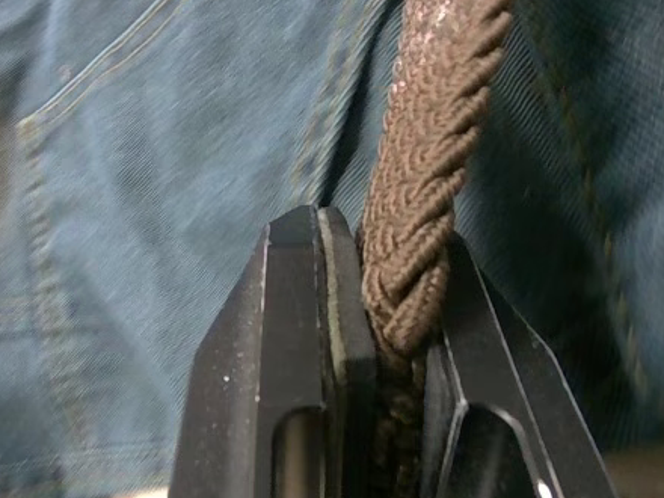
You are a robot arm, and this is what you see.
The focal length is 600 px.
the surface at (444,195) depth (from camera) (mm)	66
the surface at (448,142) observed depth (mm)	67
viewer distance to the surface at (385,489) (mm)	67
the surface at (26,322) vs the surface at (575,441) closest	surface at (575,441)
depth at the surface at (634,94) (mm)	98
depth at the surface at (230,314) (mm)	67
